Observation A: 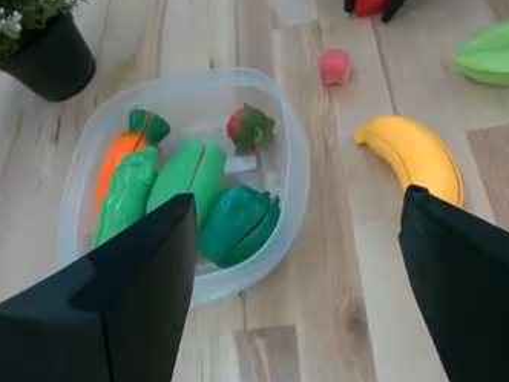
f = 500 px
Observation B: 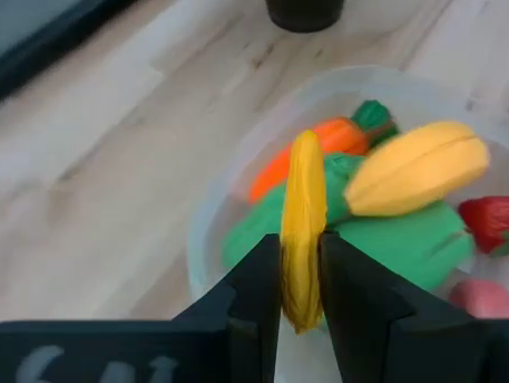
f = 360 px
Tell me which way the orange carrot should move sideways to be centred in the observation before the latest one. Right
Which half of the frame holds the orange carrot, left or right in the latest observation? Right
